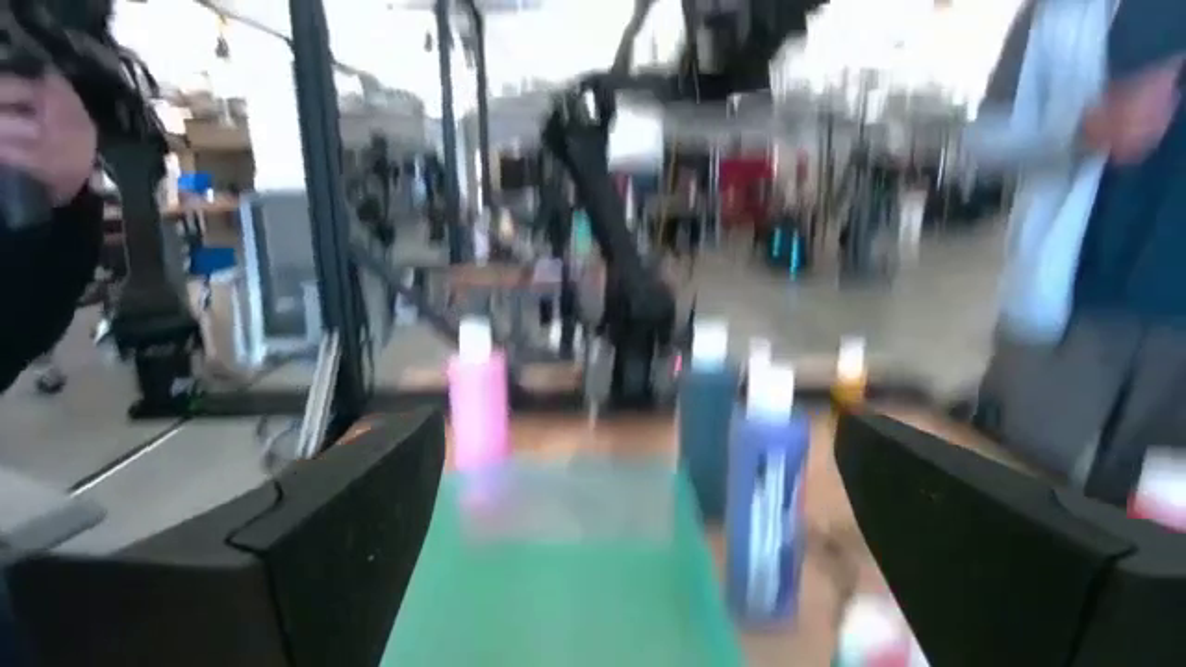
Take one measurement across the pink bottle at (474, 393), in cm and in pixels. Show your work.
Physical size ≈ 4.9 cm
Edge pixels: (448, 394), (505, 392)
Size in pixels = √((505 − 448)² + (394 − 392)²) = 57 px
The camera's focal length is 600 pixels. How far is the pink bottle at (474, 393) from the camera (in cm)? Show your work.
Depth = focal length × physical size / size in pixels = 600 × 4.9 / 57 = 51.6 cm
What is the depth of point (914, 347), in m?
3.798
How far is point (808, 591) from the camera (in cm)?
42.3
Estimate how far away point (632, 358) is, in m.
0.761
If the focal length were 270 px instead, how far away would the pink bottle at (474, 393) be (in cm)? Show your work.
Depth = focal length × physical size / size in pixels = 270 × 4.9 / 57 = 23.2 cm
